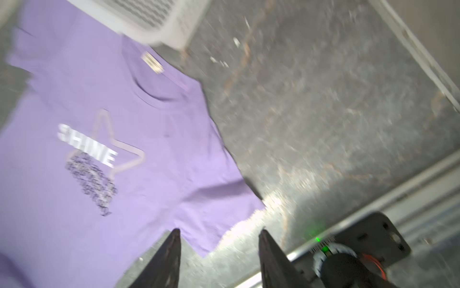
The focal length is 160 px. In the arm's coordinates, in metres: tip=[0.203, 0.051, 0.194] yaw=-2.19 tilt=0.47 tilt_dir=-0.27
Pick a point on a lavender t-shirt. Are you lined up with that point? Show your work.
Lavender t-shirt: at (118, 168)
Spot straight below the gripper: (237, 171)
Gap right in the picture ≈ -0.230 m
Gap up in the picture ≈ 0.001 m
Picture right, in the arm's axes = (cos(yaw), sin(yaw)) = (cos(-2.19), sin(-2.19)) = (-0.580, -0.814)
Picture up, in the arm's axes = (-sin(yaw), cos(yaw)) = (0.814, -0.580)
Move = gap right · picture right + gap up · picture up = -0.230 · (-0.580, -0.814) + 0.001 · (0.814, -0.580) = (0.134, 0.187) m
Target = tip + move = (0.203, 0.051) + (0.134, 0.187) = (0.337, 0.238) m
Length of the move = √(0.134² + 0.187²) = 0.230 m
Lined up (within 0.02 m)? 0.230 ≥ 0.02, so no
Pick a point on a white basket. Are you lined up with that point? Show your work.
White basket: at (157, 15)
Spot straight below the gripper: (237, 171)
Gap right in the picture ≈ -0.144 m
Gap up in the picture ≈ 0.264 m
Picture right, in the arm's axes = (cos(yaw), sin(yaw)) = (cos(-2.19), sin(-2.19)) = (-0.580, -0.814)
Picture up, in the arm's axes = (-sin(yaw), cos(yaw)) = (0.814, -0.580)
Move = gap right · picture right + gap up · picture up = -0.144 · (-0.580, -0.814) + 0.264 · (0.814, -0.580) = (0.298, -0.036) m
Target = tip + move = (0.203, 0.051) + (0.298, -0.036) = (0.501, 0.015) m
Length of the move = √(0.298² + (-0.036)²) = 0.300 m
Lined up (within 0.02 m)? 0.300 ≥ 0.02, so no
